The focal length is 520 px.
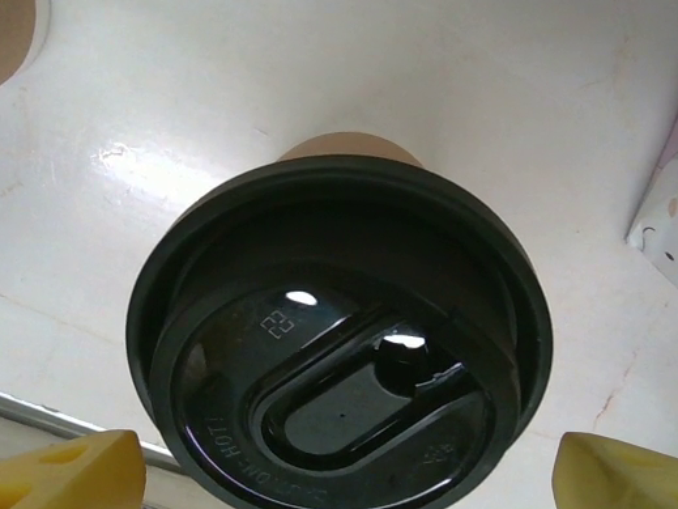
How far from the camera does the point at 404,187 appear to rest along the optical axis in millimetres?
86

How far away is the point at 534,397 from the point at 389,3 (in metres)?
0.123

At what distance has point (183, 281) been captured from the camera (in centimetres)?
9.5

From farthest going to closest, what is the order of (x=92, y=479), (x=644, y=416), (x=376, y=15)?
(x=644, y=416), (x=376, y=15), (x=92, y=479)

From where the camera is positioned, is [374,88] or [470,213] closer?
[470,213]

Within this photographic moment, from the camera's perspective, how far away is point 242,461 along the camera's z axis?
0.103 meters

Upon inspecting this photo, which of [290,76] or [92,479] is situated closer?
[92,479]

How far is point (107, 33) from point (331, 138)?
0.260 ft

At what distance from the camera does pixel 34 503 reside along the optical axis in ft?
0.214

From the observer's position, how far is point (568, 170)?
180 mm

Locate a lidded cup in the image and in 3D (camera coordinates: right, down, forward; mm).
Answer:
[339,340], at (0, 15, 86)

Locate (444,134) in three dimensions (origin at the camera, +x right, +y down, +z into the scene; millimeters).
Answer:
(36, -41, 177)

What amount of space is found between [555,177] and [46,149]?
0.182 meters

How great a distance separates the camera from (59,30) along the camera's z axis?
168 millimetres

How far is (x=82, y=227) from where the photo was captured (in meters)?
0.198

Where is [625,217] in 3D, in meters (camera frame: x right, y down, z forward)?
(0.104, -0.013, 0.186)

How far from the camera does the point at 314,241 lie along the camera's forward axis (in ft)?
0.270

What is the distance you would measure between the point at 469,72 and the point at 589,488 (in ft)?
0.428
